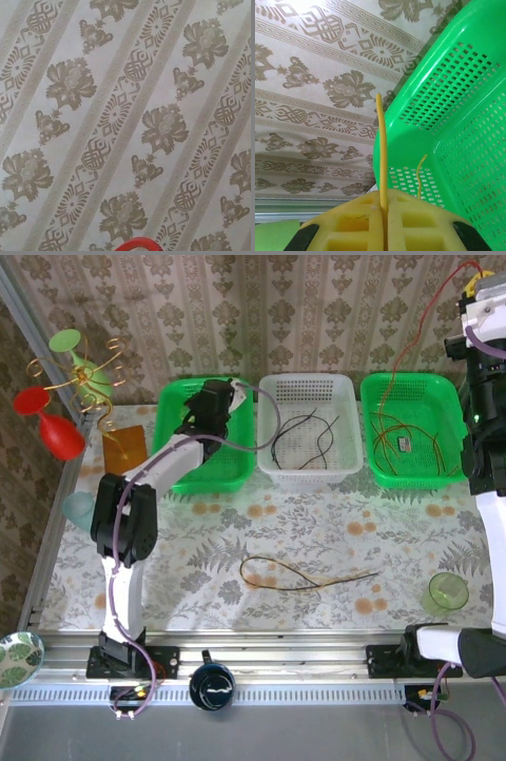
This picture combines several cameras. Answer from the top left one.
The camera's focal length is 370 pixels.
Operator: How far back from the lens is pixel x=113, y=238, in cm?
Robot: Roughly 50.3 cm.
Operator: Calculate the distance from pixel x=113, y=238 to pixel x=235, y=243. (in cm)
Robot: Roughly 17.7 cm.
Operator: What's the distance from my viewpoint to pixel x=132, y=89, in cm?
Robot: Roughly 50.8 cm.
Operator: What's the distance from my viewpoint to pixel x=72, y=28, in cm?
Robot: Roughly 50.6 cm.
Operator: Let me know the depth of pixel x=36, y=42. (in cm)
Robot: Roughly 50.4 cm.
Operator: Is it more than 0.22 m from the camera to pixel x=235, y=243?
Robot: Yes.
